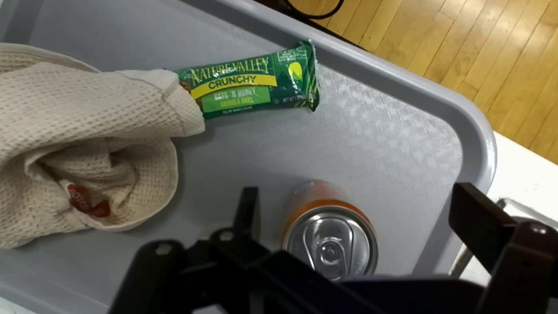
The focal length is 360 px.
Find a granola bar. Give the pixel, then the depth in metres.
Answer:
[246,83], 0.273 metres

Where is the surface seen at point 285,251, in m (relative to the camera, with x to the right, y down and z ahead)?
(0.002, 0.026, 0.097)

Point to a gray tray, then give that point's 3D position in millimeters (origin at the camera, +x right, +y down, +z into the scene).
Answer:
(392,143), at (95, -11, 293)

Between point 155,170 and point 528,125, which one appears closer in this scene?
point 155,170

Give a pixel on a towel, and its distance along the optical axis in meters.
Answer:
(72, 104), 0.234 meters

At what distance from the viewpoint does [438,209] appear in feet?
0.964

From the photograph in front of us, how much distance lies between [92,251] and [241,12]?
23.8cm

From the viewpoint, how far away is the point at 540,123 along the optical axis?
110.6 cm

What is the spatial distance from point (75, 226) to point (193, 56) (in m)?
0.167

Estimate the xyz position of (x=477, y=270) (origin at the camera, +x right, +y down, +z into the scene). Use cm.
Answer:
(17.0, 9.7, 29.9)

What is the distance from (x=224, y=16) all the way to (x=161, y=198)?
0.158 meters

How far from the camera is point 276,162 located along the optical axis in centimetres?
29.9

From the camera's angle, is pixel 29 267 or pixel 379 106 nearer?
pixel 379 106

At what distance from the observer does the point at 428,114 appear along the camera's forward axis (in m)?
0.290

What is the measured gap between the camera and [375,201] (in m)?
0.296

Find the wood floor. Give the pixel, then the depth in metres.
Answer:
(499,61), 1.101 metres

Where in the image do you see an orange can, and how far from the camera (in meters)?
[324, 219], 0.195 meters

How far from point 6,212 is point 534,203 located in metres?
0.409

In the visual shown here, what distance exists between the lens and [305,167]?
11.73 inches

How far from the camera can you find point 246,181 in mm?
301

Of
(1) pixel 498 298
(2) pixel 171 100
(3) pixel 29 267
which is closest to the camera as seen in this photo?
(1) pixel 498 298

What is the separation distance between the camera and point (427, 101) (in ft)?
0.928
